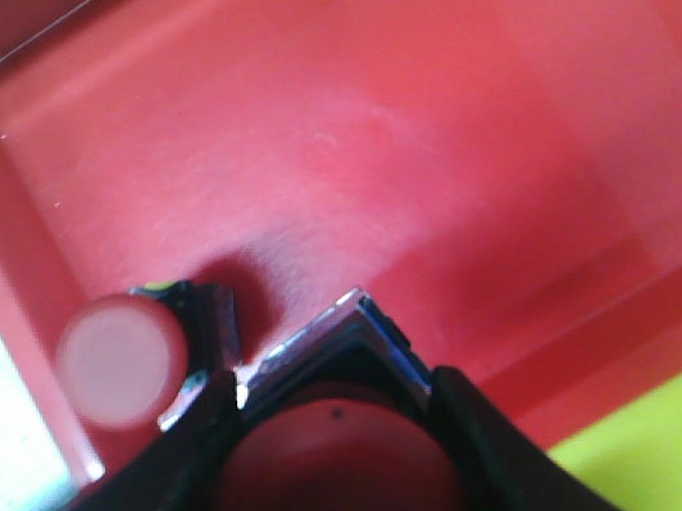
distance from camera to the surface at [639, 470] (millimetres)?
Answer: 240 mm
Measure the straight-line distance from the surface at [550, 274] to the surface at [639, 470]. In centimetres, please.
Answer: 7.9 cm
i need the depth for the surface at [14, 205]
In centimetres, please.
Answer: 25.9 cm
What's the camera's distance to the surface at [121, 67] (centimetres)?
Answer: 26.5 cm
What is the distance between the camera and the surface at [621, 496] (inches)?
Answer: 9.5 in
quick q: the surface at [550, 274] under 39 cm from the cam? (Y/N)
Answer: Y
